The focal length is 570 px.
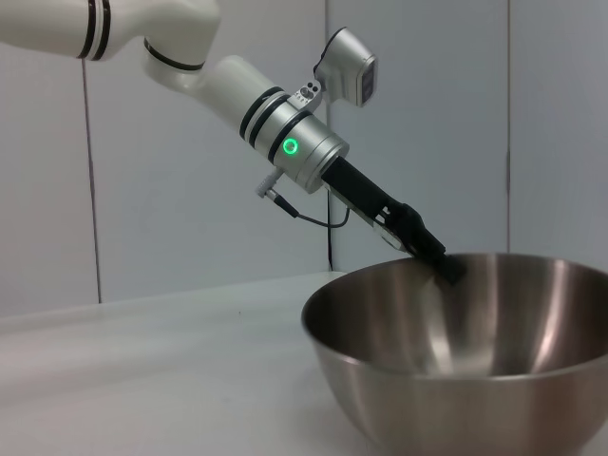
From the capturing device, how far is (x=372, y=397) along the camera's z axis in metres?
0.33

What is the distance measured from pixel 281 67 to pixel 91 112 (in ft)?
1.04

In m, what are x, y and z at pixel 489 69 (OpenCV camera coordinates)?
(0.222, -0.198, 0.718)

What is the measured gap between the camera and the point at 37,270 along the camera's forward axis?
0.81m

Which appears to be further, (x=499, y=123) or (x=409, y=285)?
(x=499, y=123)

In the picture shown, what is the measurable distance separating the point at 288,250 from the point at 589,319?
64.7 centimetres

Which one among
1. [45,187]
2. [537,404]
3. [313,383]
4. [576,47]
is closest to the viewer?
[537,404]

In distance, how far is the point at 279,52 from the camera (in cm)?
96.4

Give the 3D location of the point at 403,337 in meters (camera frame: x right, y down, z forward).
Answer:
(0.076, 0.089, 0.472)

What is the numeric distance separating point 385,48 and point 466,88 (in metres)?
0.18

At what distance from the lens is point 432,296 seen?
0.48m

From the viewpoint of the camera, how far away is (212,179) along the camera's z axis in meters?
0.92

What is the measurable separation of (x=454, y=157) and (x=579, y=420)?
1.704 ft

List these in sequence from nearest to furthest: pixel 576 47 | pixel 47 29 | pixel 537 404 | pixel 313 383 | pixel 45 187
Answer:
pixel 537 404, pixel 47 29, pixel 313 383, pixel 576 47, pixel 45 187

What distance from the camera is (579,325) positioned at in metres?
0.42

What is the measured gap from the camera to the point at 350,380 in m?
0.34

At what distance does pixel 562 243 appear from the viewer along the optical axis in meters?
0.66

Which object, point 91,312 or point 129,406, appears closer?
point 129,406

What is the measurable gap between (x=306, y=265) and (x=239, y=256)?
133 mm

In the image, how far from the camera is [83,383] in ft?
1.73

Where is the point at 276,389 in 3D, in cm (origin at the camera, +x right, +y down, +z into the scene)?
(-2.9, 13.9, 50.3)

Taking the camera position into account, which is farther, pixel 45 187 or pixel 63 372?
pixel 45 187

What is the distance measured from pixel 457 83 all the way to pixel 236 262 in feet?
1.48
